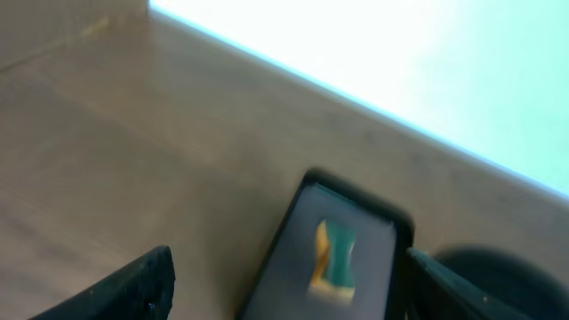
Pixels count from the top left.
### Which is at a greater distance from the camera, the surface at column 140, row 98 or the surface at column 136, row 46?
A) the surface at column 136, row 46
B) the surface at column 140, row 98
A

